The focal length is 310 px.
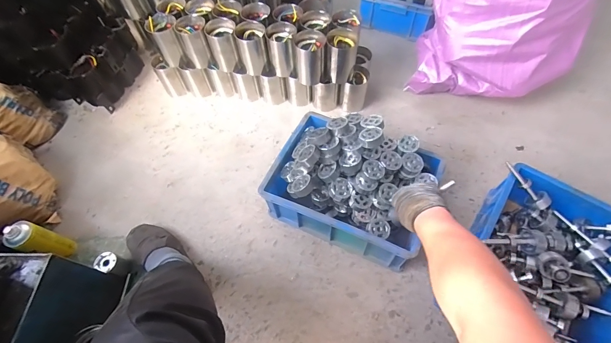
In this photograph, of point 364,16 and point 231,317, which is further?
point 364,16

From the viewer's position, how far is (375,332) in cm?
73.0

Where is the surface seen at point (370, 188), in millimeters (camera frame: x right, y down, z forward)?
(149, 38, 707)

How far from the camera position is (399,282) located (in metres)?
0.78

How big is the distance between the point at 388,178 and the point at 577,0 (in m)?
0.68

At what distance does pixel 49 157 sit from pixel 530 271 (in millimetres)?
1368

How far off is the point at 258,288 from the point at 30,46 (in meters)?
0.96

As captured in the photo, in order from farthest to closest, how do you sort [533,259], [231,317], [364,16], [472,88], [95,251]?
[364,16] > [472,88] > [95,251] > [231,317] > [533,259]

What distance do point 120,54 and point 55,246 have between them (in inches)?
26.38

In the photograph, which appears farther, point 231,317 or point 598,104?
point 598,104

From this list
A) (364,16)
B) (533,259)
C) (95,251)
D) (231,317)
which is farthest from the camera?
(364,16)

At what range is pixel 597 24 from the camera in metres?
1.21

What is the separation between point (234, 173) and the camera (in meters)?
0.96

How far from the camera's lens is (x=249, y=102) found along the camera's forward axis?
1113 millimetres

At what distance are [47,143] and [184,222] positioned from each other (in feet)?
1.88

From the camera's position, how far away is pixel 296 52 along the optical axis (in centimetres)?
89.0

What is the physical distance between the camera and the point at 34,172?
2.821ft

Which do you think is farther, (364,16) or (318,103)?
(364,16)

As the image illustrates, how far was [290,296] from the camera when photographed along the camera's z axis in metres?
0.77

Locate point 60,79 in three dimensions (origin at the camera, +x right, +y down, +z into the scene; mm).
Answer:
(-768, -288, 972)

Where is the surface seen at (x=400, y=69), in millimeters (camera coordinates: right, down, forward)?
(347, -375, 1134)

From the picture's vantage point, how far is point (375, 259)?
81.3 cm

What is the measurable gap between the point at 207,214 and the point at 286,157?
295mm
